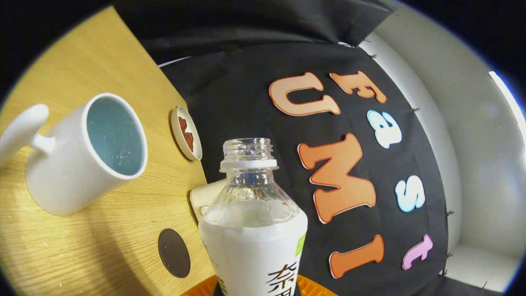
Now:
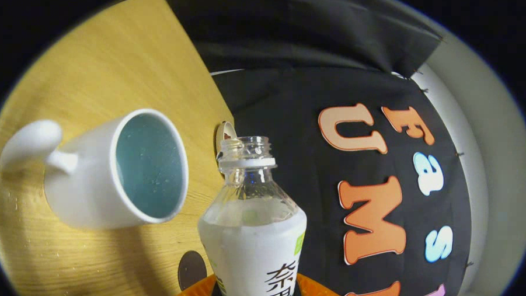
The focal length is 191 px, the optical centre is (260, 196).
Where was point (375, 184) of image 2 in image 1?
[333, 142]
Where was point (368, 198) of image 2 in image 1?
[328, 156]
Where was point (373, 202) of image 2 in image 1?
[335, 159]
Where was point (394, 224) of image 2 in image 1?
[360, 178]
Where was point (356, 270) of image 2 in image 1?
[333, 228]
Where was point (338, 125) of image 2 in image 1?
[289, 94]
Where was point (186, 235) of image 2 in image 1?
[159, 214]
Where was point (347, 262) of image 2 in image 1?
[322, 221]
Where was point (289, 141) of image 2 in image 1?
[243, 114]
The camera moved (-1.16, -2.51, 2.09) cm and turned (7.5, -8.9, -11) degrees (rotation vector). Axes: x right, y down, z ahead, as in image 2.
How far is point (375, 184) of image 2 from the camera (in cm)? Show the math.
Same point in image 1: (333, 142)
Lens distortion: too large to triangulate
Estimated depth ~ 68.9 cm
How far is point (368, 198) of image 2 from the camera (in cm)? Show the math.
Same point in image 1: (328, 156)
Lens distortion: too large to triangulate
Estimated depth ~ 67.8 cm
